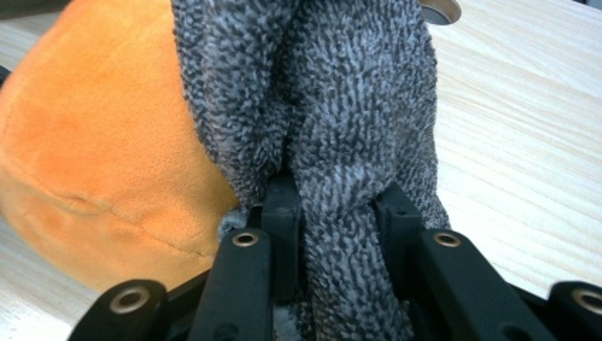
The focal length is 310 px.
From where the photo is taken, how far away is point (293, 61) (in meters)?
0.08

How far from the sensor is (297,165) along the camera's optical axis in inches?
3.20

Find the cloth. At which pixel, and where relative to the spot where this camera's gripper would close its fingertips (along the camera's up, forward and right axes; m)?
(340, 107), offset (0.024, -0.038, 0.001)

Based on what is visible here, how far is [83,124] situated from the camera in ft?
0.32

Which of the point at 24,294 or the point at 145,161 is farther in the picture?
the point at 24,294

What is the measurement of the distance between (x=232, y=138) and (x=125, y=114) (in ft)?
0.15

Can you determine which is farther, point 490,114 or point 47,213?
point 490,114

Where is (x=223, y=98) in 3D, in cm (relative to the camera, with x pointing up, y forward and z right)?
(1.7, 7.1, -1.8)

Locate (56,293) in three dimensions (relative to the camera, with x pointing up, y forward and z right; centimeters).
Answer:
(-6.2, 15.6, -12.5)

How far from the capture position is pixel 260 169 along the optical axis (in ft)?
0.28

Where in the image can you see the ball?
(105, 155)

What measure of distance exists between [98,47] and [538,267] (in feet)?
0.78

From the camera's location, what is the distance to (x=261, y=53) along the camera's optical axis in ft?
0.23

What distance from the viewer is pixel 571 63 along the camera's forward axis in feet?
0.84

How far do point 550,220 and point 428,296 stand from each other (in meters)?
0.18

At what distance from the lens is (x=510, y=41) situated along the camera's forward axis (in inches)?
10.33

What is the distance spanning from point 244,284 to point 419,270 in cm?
3.7

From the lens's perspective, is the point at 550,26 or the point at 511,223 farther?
the point at 550,26

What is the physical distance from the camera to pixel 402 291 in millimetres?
76
